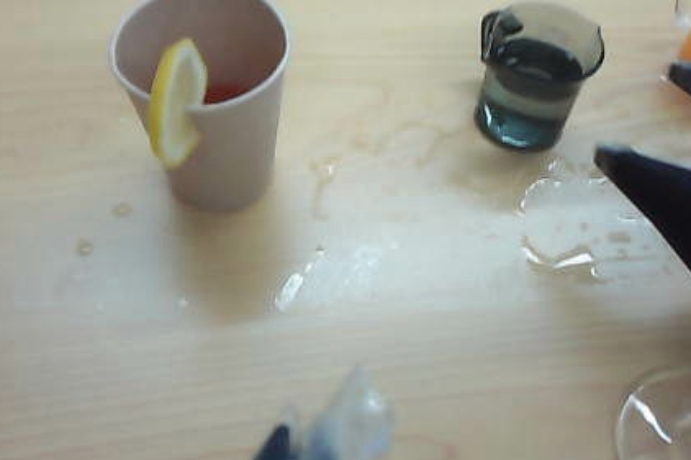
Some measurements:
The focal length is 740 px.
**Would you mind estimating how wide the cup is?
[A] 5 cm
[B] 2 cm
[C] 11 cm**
A

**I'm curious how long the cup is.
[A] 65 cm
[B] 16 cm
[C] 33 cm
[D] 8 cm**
D

